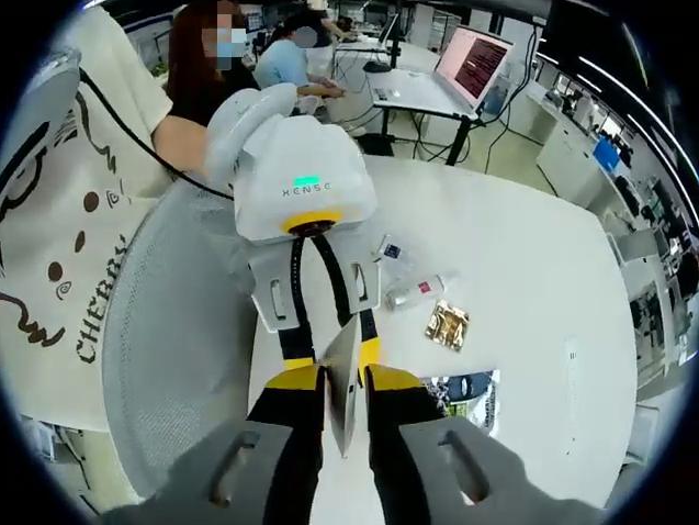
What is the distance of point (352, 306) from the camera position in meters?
0.159

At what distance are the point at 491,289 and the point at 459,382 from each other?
0.558 ft

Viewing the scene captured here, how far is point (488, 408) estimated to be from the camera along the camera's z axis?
9.78 inches

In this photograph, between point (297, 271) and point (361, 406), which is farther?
point (361, 406)

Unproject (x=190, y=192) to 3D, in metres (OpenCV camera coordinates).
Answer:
(-0.210, -0.093, 0.245)

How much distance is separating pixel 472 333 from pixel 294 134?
1.142 feet

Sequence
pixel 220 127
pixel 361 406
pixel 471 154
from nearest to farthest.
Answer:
pixel 220 127 → pixel 361 406 → pixel 471 154

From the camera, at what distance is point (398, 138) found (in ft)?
5.831

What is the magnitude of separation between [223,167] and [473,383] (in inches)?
14.58

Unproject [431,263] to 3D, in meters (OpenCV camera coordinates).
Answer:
(0.135, 0.001, 0.366)

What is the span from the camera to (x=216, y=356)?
0.266 metres

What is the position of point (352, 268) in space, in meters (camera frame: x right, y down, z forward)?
(0.002, 0.004, 0.157)

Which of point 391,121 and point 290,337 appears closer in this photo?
point 290,337

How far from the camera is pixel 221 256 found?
1.003 feet

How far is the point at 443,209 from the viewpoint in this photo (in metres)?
0.429

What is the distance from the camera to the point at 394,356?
0.291 metres

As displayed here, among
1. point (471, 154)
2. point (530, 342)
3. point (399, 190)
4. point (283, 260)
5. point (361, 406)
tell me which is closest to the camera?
point (283, 260)

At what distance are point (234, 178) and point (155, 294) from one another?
21.0cm

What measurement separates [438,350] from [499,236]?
0.919 ft

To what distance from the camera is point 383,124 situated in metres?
1.618

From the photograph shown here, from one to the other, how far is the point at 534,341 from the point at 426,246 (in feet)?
0.903

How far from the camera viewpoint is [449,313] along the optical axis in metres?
0.323

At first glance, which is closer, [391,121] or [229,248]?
[229,248]
